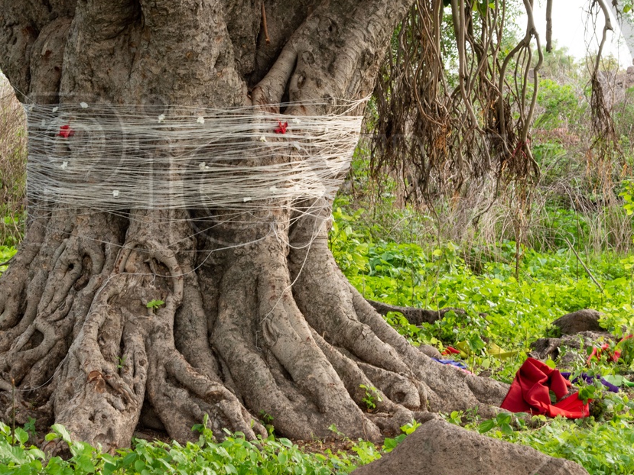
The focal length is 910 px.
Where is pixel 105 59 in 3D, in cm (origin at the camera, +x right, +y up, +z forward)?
(-81, 68, 339)

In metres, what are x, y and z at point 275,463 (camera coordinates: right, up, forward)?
(-0.12, -0.66, 2.69)

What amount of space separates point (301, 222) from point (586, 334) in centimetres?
195

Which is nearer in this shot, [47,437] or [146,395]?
[47,437]

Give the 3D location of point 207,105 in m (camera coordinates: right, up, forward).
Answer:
(-0.41, 0.50, 3.39)

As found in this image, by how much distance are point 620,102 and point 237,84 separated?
368 inches

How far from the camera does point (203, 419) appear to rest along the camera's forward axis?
313 cm

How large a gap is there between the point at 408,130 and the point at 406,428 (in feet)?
8.90

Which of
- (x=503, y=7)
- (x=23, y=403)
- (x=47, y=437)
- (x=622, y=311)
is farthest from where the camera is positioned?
(x=622, y=311)

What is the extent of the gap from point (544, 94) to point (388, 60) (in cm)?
948

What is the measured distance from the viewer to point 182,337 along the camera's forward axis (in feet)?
11.5

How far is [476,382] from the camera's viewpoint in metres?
3.79

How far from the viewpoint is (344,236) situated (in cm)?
664

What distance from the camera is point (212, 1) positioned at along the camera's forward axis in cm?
331

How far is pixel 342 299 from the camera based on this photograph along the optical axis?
3777 millimetres

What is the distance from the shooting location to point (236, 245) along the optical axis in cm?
355

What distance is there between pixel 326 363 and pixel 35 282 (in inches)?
46.9

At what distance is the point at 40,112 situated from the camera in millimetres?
3523

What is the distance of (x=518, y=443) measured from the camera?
2882 millimetres

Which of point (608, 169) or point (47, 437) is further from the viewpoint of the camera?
point (608, 169)

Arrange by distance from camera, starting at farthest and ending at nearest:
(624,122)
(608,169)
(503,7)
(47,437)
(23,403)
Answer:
(624,122) → (608,169) → (503,7) → (23,403) → (47,437)

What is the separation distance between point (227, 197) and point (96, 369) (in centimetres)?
83

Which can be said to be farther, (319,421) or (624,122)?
(624,122)
